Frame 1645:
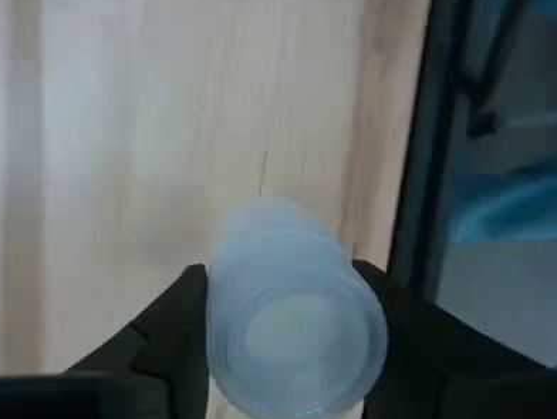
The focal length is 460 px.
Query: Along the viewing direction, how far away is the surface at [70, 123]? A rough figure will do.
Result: About 15 centimetres.
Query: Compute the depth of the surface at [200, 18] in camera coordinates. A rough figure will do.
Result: About 15 centimetres.
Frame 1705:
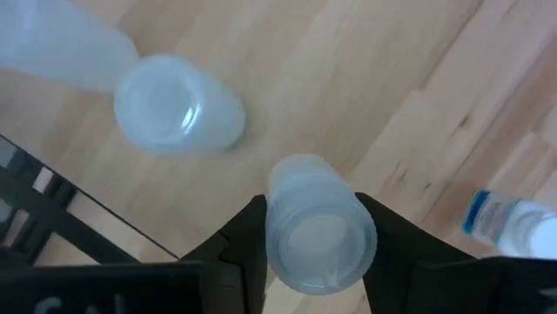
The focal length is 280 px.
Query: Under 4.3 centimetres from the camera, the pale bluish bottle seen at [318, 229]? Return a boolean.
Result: False
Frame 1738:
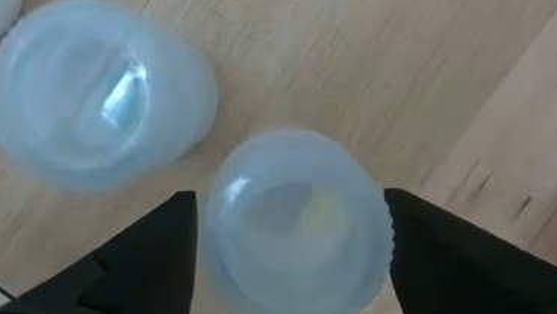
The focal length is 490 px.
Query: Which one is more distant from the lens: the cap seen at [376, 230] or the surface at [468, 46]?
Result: The surface at [468, 46].
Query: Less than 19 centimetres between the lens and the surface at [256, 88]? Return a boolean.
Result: True
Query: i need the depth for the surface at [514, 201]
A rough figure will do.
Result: About 29 centimetres.
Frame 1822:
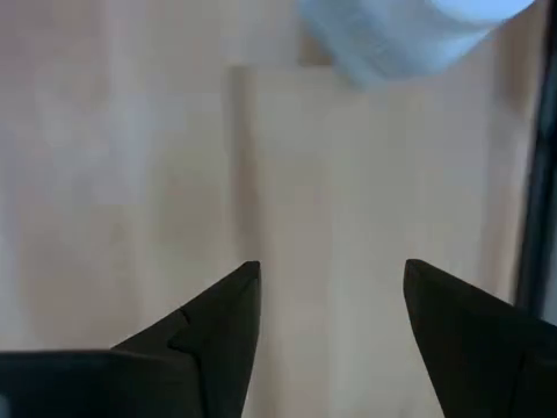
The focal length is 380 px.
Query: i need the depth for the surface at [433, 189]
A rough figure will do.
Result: About 17 centimetres.
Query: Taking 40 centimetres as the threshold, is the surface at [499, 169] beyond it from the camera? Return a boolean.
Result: False
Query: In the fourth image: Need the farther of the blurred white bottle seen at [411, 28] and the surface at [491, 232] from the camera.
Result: The surface at [491, 232].
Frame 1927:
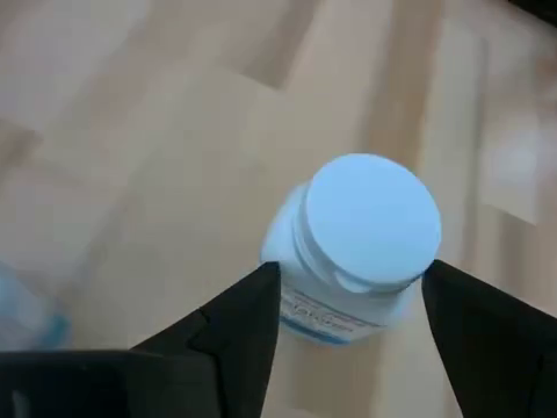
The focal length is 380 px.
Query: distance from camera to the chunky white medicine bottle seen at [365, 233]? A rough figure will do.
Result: About 9 centimetres.
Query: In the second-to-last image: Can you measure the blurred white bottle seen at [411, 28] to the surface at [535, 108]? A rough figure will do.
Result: About 12 centimetres.
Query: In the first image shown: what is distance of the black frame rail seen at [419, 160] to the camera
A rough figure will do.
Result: About 18 centimetres.
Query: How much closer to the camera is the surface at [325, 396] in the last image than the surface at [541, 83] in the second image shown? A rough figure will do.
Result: 13 centimetres.
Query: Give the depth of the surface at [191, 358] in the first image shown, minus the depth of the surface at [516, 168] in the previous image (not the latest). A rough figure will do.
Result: -10 centimetres.
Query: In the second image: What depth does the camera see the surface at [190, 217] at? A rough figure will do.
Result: About 15 centimetres.
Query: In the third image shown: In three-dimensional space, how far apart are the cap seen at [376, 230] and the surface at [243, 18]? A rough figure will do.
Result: About 7 centimetres.
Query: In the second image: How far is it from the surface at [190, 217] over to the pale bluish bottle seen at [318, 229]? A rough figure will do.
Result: About 10 centimetres.
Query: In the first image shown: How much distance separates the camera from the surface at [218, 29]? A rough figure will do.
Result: About 15 centimetres.
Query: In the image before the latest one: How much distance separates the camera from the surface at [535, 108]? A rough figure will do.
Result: About 17 centimetres.
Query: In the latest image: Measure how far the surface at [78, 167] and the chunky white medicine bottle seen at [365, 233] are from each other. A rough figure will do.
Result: About 14 centimetres.
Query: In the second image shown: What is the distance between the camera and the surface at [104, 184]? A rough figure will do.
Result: About 15 centimetres.
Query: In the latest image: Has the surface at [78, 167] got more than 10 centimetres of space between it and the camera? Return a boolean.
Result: True
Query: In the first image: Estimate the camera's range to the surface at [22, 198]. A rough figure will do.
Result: About 15 centimetres.
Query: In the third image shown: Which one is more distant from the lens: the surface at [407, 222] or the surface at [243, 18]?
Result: The surface at [243, 18].
